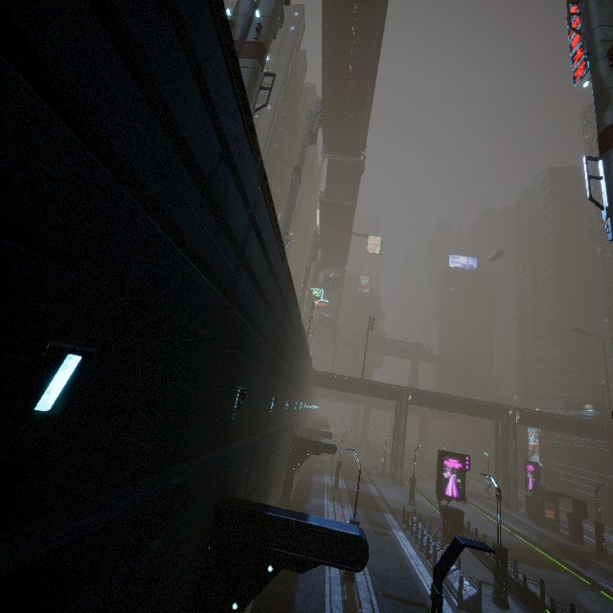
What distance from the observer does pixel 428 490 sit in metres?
44.7

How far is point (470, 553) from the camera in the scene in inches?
824

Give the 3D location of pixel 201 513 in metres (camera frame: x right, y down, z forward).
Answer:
(-2.20, 4.36, 6.44)

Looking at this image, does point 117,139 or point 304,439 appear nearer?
point 117,139

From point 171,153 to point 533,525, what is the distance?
4515 centimetres

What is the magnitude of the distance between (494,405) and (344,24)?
4840 centimetres

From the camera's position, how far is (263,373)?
11.2m

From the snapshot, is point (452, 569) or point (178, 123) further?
point (452, 569)

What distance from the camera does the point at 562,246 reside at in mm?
78062

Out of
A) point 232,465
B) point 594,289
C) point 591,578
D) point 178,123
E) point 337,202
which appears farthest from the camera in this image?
point 594,289

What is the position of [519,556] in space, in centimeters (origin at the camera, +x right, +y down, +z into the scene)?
(1768, 2069, 2542)

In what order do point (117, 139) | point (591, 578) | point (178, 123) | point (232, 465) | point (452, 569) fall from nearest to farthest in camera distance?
point (117, 139), point (178, 123), point (232, 465), point (452, 569), point (591, 578)

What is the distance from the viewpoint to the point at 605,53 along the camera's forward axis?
12406 millimetres

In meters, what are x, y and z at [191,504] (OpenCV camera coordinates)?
(-2.16, 3.70, 5.74)

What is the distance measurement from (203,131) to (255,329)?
5.49m

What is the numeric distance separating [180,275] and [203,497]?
494 centimetres

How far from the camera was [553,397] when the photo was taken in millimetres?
70750

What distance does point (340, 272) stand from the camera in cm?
7250

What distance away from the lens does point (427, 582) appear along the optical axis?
1580 centimetres

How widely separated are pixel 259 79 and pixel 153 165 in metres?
13.2

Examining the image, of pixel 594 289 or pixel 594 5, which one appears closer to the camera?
pixel 594 5

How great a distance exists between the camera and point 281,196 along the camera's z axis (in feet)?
160

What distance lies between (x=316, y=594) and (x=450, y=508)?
14150 millimetres
